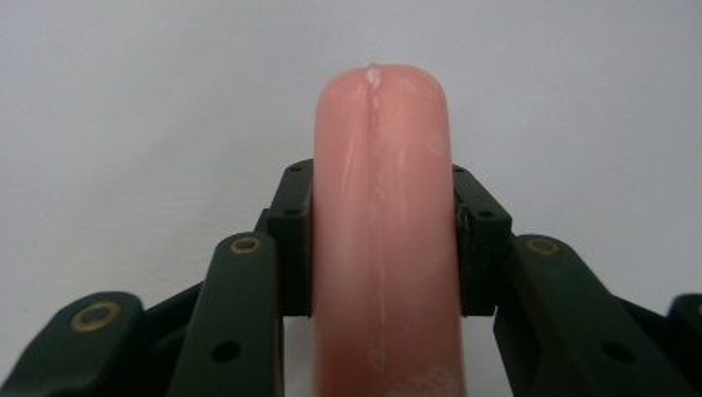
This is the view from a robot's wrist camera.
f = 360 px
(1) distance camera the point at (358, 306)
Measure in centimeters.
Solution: 7.6
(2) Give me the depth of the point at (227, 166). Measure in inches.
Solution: 4.9
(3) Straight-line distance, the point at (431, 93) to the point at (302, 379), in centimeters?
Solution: 9.3
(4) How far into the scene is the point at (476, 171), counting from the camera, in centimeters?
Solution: 12.8
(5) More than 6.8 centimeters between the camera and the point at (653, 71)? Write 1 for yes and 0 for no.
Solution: 1
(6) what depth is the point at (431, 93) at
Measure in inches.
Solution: 3.5
